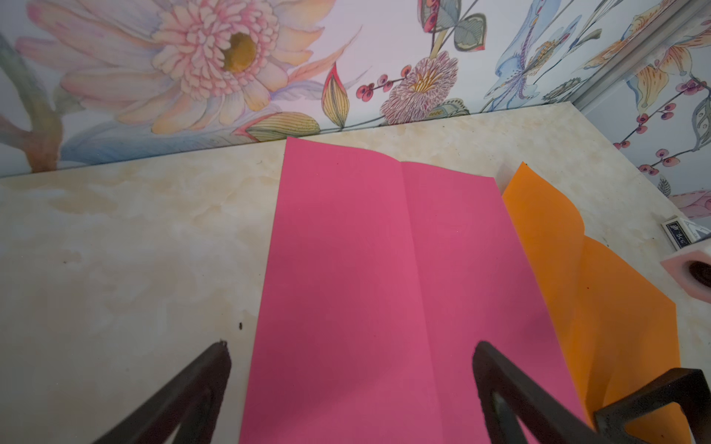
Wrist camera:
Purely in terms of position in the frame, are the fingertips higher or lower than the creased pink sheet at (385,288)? Lower
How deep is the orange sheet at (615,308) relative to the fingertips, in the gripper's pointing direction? 10.6 cm
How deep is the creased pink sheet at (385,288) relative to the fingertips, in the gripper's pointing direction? 6.6 cm
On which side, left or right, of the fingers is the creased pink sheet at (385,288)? Right
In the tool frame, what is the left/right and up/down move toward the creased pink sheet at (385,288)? Right 2.2 cm and down 2.8 cm
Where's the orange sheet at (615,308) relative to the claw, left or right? Right
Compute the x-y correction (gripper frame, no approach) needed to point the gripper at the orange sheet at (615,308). Right 24.3 cm and down 8.6 cm
